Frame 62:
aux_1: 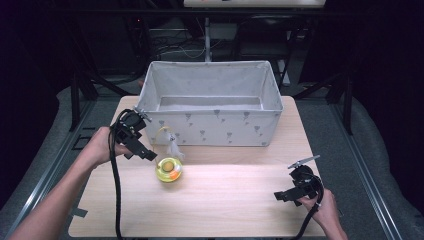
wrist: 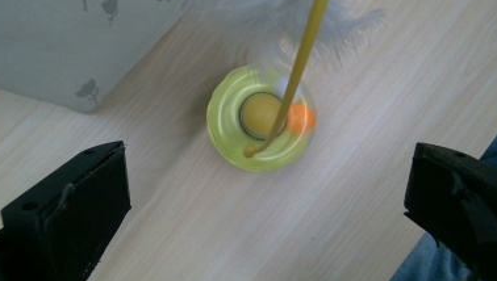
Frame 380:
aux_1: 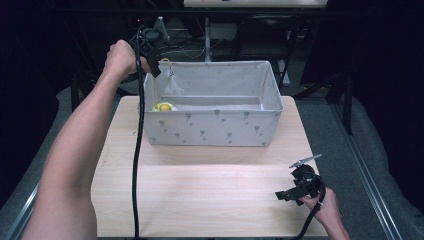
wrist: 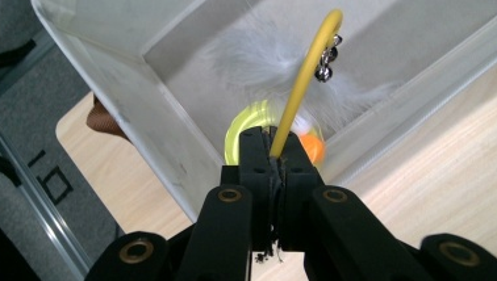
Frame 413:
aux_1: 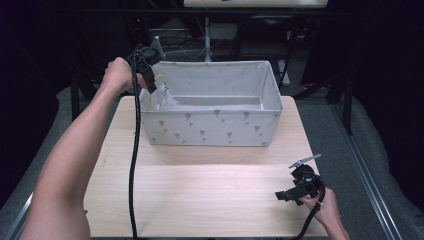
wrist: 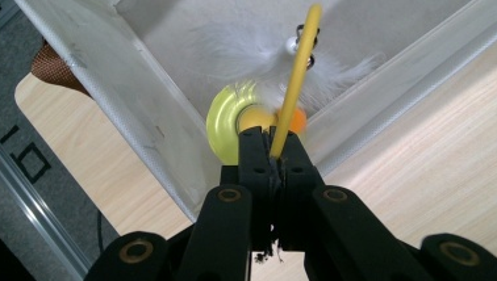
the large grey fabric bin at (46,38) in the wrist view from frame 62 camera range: 149 mm.
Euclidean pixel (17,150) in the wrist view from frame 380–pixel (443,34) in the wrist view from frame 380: 1431 mm.
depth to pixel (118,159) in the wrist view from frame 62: 85 mm.
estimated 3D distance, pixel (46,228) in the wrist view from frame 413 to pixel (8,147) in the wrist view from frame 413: 337 mm.
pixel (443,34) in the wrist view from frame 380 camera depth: 365 mm.
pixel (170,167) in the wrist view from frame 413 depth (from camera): 185 mm.
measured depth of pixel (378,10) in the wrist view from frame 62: 292 mm.
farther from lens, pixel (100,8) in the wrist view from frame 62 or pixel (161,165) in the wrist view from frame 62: Pixel (161,165) in the wrist view from frame 62.
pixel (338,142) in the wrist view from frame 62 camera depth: 284 mm.
